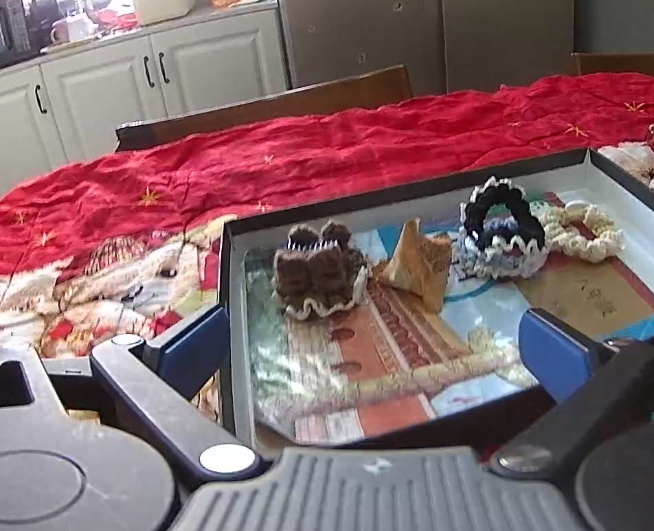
What's the depth to point [602, 398], in cm? Reply in plain English.
The camera is 7.5 centimetres from point [602, 398].
Checking: how far is point [427, 209] from my camera right now, in cm? Reply in plain English.
Approximately 40.1 centimetres.
What's the distance to point [277, 60] from the camera position, in cm? Reply in plain English.
166.7 centimetres, roughly.
Identify whichever of point [606, 318] and point [23, 417] lies farther from the camera. Reply in plain English.
Point [606, 318], by depth.
What is the depth value of point [231, 257], in cm? Reply in plain English.
The depth is 37.5 centimetres.
Give the depth of point [418, 148] relative to the camera. Answer in cm. Reply in plain English.
That's 51.2 centimetres.
